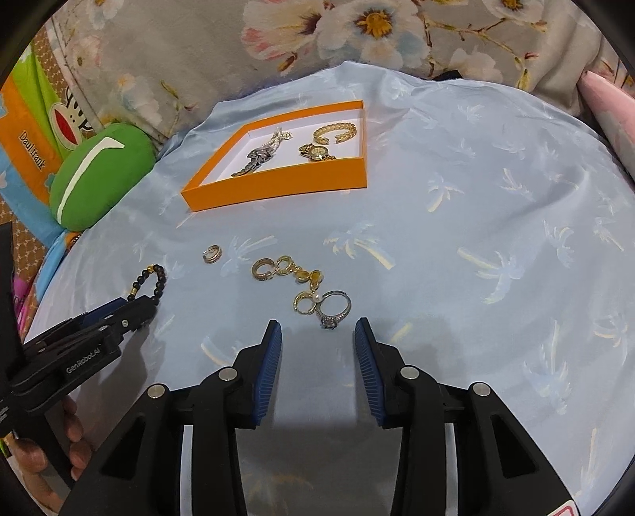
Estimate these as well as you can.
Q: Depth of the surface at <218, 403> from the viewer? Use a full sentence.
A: The camera sees the surface at <218, 403> at a depth of 6.2 cm.
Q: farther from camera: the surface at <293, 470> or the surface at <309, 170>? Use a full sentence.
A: In terms of distance to the camera, between the surface at <293, 470> and the surface at <309, 170> the larger belongs to the surface at <309, 170>.
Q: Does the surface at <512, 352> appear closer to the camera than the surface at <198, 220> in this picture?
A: Yes.
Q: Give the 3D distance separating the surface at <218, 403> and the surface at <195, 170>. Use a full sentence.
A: In the real scene, the surface at <218, 403> and the surface at <195, 170> are separated by 40.8 cm, point to point.
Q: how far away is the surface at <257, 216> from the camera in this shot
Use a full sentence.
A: The surface at <257, 216> has a depth from the camera of 22.2 cm.
